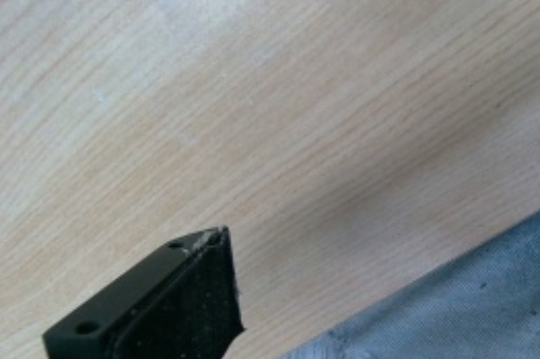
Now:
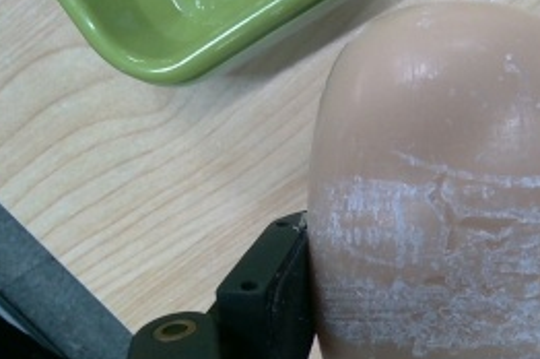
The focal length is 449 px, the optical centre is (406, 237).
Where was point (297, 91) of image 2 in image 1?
out of view
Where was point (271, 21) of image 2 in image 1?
out of view
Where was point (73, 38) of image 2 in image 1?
out of view
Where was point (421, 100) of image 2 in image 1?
out of view
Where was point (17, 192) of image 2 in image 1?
out of view
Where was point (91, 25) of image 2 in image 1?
out of view
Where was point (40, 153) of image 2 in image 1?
out of view
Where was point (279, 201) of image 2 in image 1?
out of view
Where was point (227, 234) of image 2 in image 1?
out of view
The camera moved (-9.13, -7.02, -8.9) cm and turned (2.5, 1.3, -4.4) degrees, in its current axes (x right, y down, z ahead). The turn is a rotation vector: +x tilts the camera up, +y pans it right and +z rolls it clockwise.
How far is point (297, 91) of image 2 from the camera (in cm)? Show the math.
Match in image 1: out of view, so can't triangulate
Depth: about 16.1 cm
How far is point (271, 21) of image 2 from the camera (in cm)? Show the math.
Match in image 1: out of view, so can't triangulate
Depth: about 12.0 cm
